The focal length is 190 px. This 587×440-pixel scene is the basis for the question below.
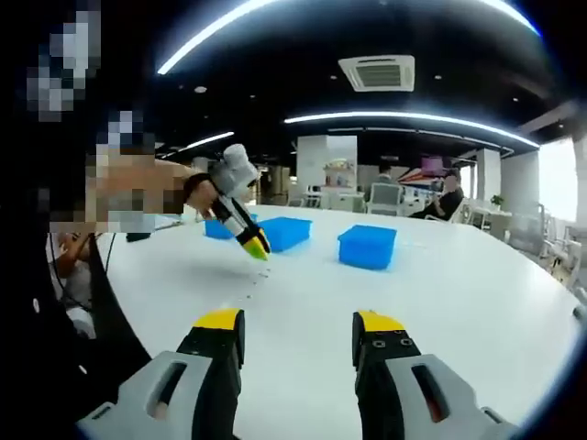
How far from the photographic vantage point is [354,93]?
103.94 inches

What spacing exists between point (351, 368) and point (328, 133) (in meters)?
5.108

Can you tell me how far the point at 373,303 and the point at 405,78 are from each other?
284.6 cm

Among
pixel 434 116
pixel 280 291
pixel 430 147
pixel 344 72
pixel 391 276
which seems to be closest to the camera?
pixel 280 291

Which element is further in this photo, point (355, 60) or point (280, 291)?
point (355, 60)

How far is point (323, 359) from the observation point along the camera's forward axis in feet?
0.515

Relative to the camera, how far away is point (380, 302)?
0.253 meters

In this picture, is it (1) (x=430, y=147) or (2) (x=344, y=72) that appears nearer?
(2) (x=344, y=72)

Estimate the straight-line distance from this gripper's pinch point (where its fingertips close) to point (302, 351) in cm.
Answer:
9.2

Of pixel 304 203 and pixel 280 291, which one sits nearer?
pixel 280 291

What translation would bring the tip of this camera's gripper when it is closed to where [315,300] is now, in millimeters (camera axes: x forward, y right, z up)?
(142, 14, -62)

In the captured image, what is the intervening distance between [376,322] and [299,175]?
472.4 centimetres

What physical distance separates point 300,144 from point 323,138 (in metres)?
0.590

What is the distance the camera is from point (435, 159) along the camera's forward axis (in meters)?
2.551

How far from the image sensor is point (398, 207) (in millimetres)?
2556

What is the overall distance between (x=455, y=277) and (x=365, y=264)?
0.210 meters

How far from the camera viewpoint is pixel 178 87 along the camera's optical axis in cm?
218.4

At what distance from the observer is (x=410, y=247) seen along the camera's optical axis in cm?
50.5

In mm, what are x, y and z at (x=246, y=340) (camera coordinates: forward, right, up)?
(181, -59, -134)

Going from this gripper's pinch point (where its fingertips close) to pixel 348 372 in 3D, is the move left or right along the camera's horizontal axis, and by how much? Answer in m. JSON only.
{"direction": "right", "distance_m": 0.036}

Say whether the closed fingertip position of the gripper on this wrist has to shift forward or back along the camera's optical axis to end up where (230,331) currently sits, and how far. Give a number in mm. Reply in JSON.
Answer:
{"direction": "back", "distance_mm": 48}

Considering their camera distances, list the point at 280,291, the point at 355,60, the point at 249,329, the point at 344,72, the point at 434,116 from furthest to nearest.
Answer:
the point at 434,116 > the point at 344,72 > the point at 355,60 > the point at 280,291 > the point at 249,329

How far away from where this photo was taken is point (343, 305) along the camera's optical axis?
0.832ft

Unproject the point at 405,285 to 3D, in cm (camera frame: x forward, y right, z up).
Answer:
(29.3, 19.1, -11.5)

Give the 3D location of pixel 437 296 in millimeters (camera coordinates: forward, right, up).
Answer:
(243, 233, -126)

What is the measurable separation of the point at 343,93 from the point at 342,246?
3.276 metres

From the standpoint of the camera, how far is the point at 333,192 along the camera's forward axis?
4.211 m
